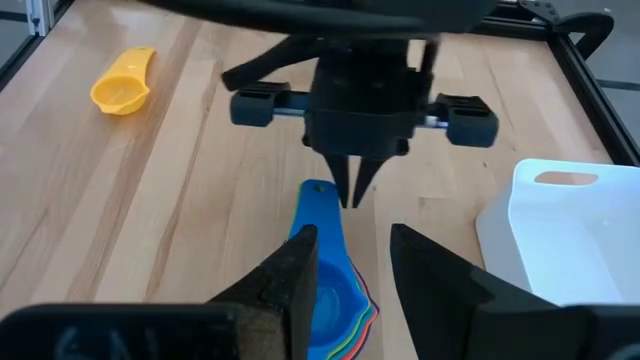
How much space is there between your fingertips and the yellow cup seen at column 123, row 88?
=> 35.4 cm
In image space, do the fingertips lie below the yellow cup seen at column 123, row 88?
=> yes
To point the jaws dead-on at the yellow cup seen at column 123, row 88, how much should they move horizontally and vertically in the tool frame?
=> left by 22.8 cm, then up by 2.7 cm
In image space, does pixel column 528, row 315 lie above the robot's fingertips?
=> no
